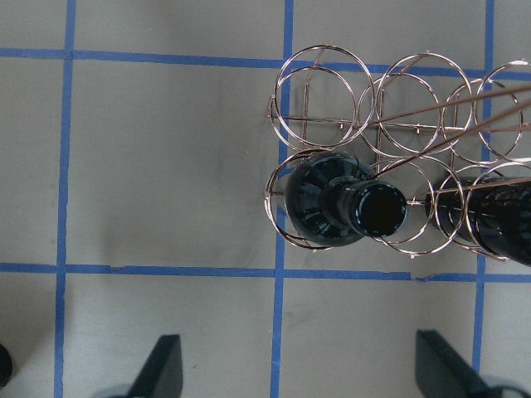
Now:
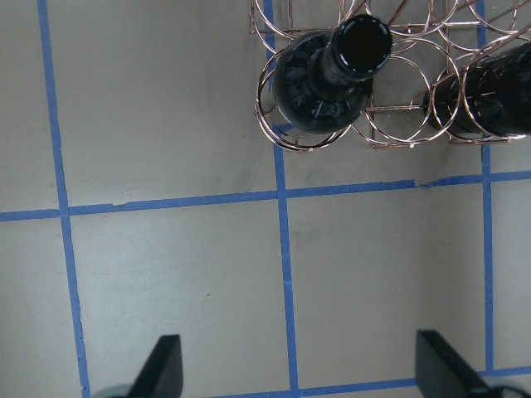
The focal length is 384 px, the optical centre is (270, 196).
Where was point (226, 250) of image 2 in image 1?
[218, 324]
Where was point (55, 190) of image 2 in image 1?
[54, 246]
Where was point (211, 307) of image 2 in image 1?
[196, 379]
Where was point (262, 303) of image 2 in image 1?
[248, 380]
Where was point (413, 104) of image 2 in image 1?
[416, 200]
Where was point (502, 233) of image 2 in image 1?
[491, 333]
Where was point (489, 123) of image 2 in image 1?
[486, 241]
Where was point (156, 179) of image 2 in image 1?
[157, 246]
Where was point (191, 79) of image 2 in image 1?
[203, 153]
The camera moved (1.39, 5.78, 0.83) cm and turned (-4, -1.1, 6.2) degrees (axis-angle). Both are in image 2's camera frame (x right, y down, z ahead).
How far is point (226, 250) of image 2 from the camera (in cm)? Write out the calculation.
Same point in image 1: (218, 324)
Lens distortion: small
Without the rotation = (218, 324) rotated by (4, 1.1, -6.2) degrees = (239, 299)
Disparity in y = 299 − 250 = 49 px
Pixels from centre = 299 − 196 = 103 px
Depth = (focal length × move down − pixels from centre × move ahead) ÷ disparity = (384 × 5.78 − 103 × 0.83) ÷ 49 = (2219.52 − 85.49) ÷ 49 = 2134.03 ÷ 49 = 43.6 cm
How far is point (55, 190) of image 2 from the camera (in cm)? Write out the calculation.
Same point in image 1: (54, 246)
Lens distortion: small
Without the rotation = (54, 246) rotated by (4, 1.1, -6.2) degrees = (70, 241)
Disparity in y = 241 − 190 = 51 px
Pixels from centre = 241 − 196 = 45 px
Depth = (focal length × move down − pixels from centre × move ahead) ÷ disparity = (384 × 5.78 − 45 × 0.83) ÷ 51 = (2219.52 − 37.35) ÷ 51 = 2182.17 ÷ 51 = 42.8 cm
